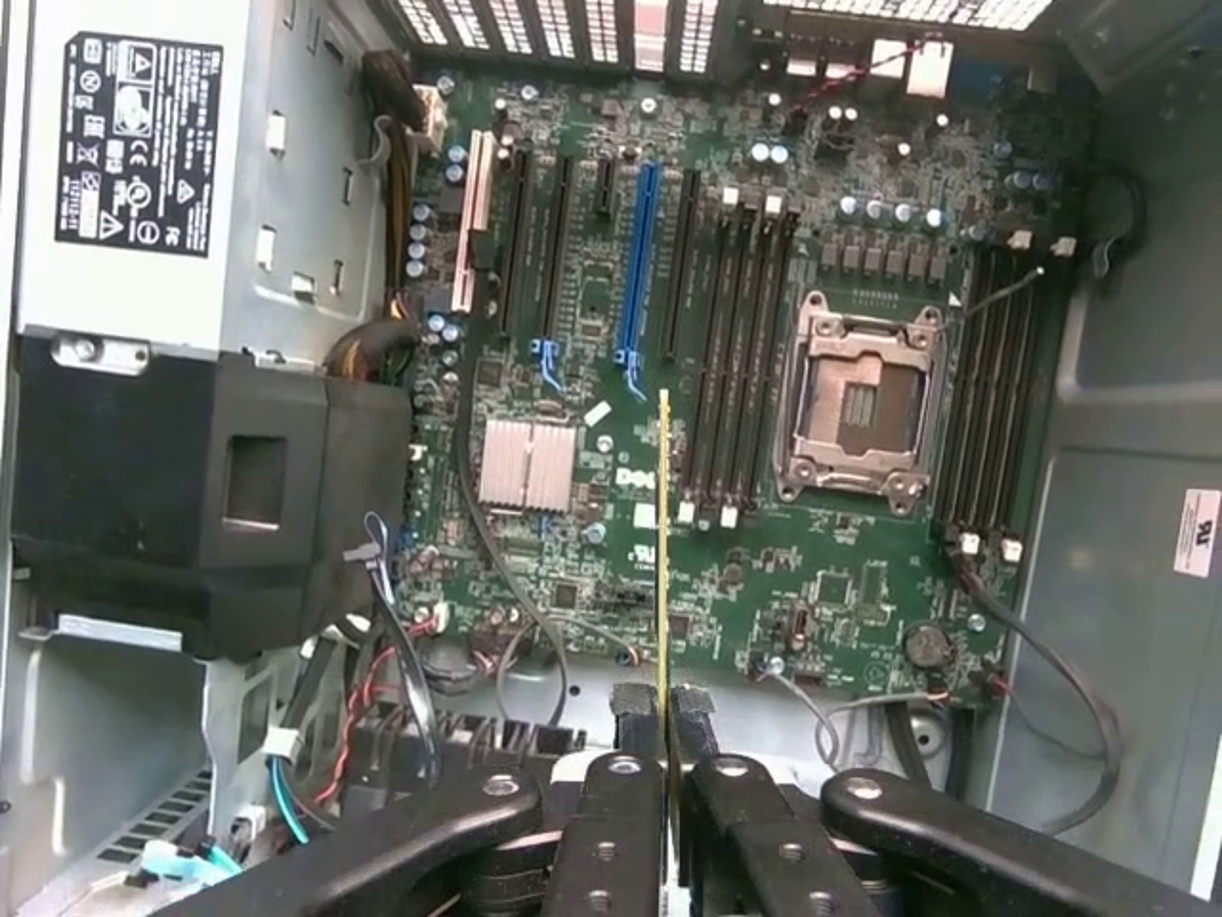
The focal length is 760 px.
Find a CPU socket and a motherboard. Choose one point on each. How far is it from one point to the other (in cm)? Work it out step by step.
CPU socket: pixel (863, 377), depth: about 36.4 cm
Motherboard: pixel (774, 256), depth: about 36.2 cm
Gap in the image plane: about 7.3 cm
Depth gap = 36.4 - 36.2 = 0.2 cm
Distance = sqrt(gap in the image plane^2 + depth gap^2) = sqrt(7.3^2 + 0.2^2) = 7.3 cm
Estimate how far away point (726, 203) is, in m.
0.346
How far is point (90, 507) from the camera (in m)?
0.237
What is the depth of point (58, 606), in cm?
25.1
